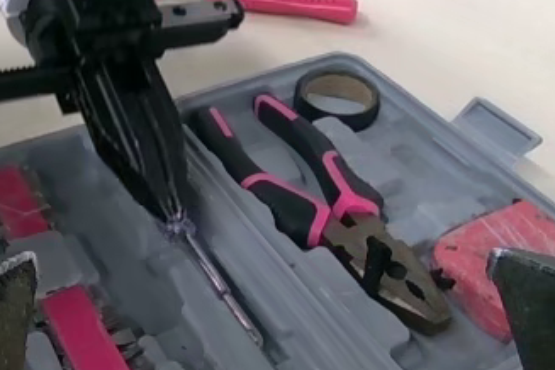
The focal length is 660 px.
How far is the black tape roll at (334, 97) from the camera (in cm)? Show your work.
Actual size ≈ 4.3 cm
Endpoints: (295, 89), (378, 106)
Size in pixels = √((378 - 295)² + (106 - 89)²) = 85 px
Distance = focal length × actual size / size in pixels = 660 × 4.3 / 85 = 33.4 cm
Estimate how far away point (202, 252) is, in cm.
25.9
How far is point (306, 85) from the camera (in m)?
0.344
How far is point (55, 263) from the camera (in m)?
0.250
